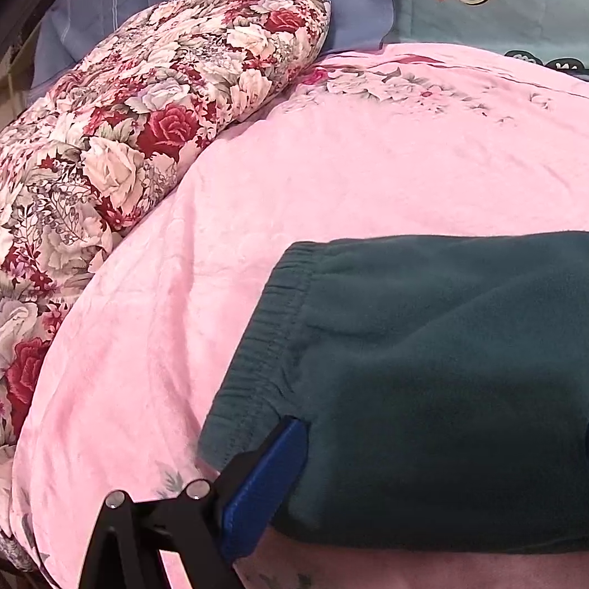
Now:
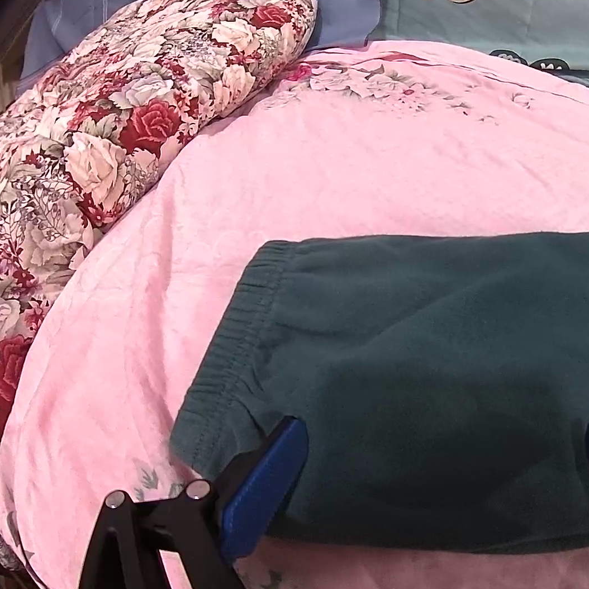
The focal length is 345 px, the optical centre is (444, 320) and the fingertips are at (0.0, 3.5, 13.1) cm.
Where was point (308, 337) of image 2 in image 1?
[338, 338]
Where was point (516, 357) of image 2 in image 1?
[550, 358]
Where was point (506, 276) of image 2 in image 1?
[535, 278]
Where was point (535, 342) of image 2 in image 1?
[567, 343]
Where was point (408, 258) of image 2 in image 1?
[438, 258]
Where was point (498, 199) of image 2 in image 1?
[520, 202]
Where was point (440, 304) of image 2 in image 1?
[472, 304]
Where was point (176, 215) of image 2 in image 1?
[197, 218]
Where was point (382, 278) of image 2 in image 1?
[413, 278]
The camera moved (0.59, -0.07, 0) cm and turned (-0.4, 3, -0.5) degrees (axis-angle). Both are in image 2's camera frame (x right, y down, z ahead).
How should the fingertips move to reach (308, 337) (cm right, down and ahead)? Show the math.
Same point in image 1: (338, 338)
Lens distortion: too large to triangulate
Estimated depth ≈ 12.9 cm
Right of the camera ≈ -5.4 cm
Down from the camera ≈ 0.7 cm
Offset = (right, down, depth) − fingertips = (-5.4, 0.7, 12.9) − (0.0, 3.5, 13.1) = (-5.4, -2.8, -0.2) cm
Between the fingers? no
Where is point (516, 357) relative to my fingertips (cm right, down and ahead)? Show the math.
Same point in image 1: (550, 358)
Lens distortion: too large to triangulate
Estimated depth ≈ 13.6 cm
Right of the camera = (x − centre x) × depth / focal length = (516 − 444) × 13.6 / 345 = 2.8 cm
Down from the camera = (y − centre y) × depth / focal length = (357 − 320) × 13.6 / 345 = 1.5 cm
Offset = (right, down, depth) − fingertips = (2.8, 1.5, 13.6) − (0.0, 3.5, 13.1) = (2.8, -2.0, 0.5) cm
Between the fingers? maybe
